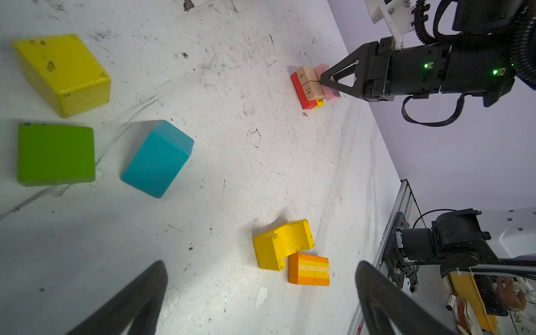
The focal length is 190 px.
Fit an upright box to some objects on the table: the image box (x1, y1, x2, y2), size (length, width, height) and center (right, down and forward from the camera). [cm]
1. teal block: [121, 121, 194, 198], [4.9, 2.9, 2.8], [-7.9, -0.8, 14.0] cm
2. yellow block: [253, 220, 314, 271], [5.9, 3.1, 3.0], [1.4, 7.2, 19.6] cm

